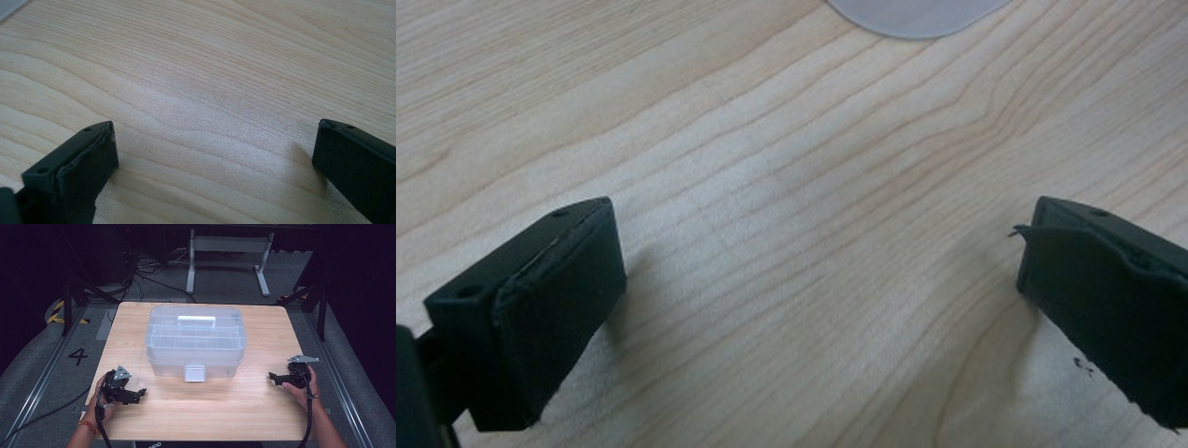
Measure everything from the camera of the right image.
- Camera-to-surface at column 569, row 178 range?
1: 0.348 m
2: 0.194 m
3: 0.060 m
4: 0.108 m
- 4
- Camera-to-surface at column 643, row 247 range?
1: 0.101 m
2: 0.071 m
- 1
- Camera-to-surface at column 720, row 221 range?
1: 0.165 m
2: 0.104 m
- 2
